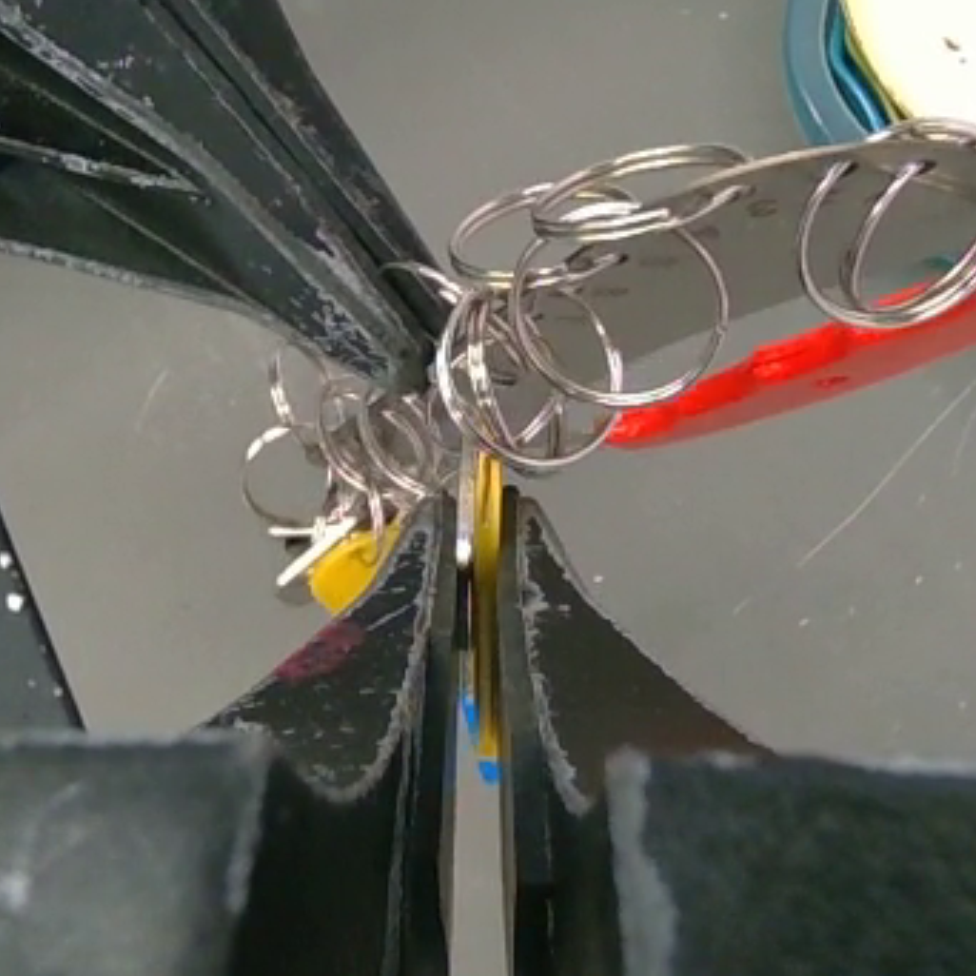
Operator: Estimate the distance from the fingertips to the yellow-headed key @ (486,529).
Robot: Around 0.8 inches
